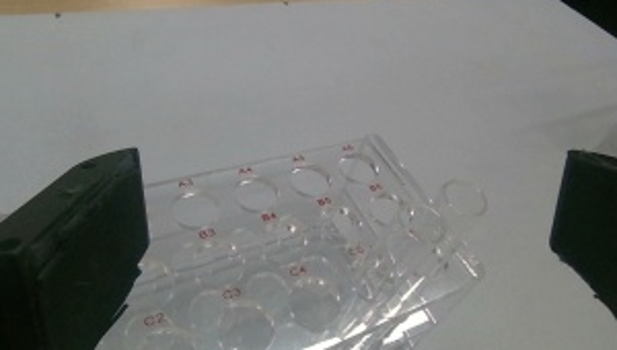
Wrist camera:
* **depth at the rack at (299, 274):** 15 centimetres
* **the point at (124, 215) distance from viewpoint:** 8 centimetres
* **the point at (50, 21) distance from lens:** 33 centimetres
* **range to the point at (543, 116):** 39 centimetres
* **Distance (the rack at (299, 274), the point at (216, 42)):** 26 centimetres
